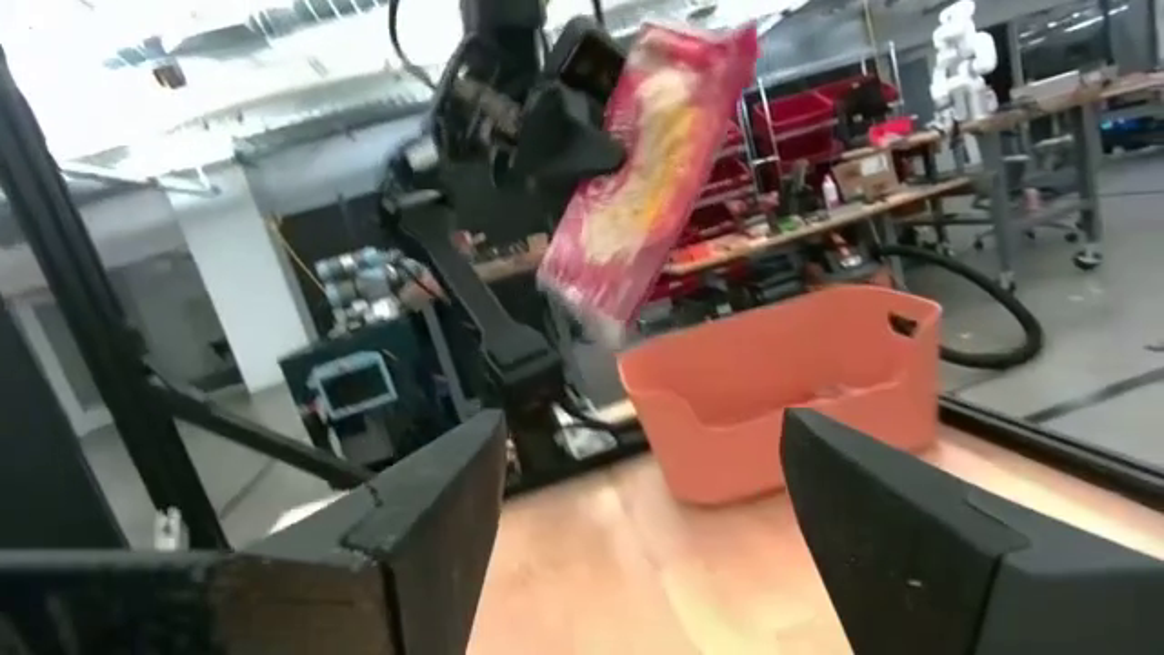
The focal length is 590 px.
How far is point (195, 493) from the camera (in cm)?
57.9
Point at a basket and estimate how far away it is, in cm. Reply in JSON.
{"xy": [819, 353], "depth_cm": 62.9}
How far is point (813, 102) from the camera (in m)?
4.378
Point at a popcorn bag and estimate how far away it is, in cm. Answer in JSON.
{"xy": [615, 199], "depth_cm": 32.1}
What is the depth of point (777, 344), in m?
0.627
